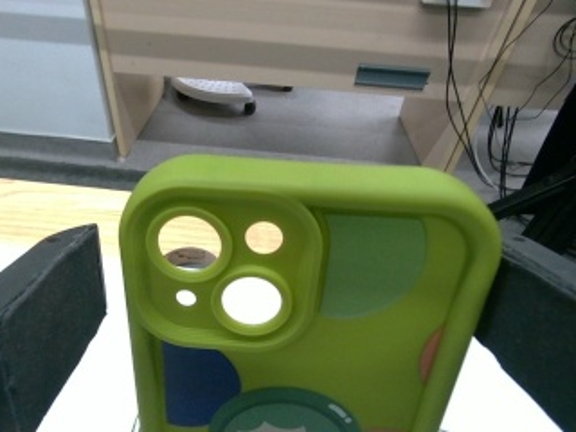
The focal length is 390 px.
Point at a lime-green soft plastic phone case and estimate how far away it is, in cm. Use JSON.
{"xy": [301, 337], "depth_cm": 8.8}
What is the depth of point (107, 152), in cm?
146.2
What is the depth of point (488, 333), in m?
0.080
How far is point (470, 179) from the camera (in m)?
1.458
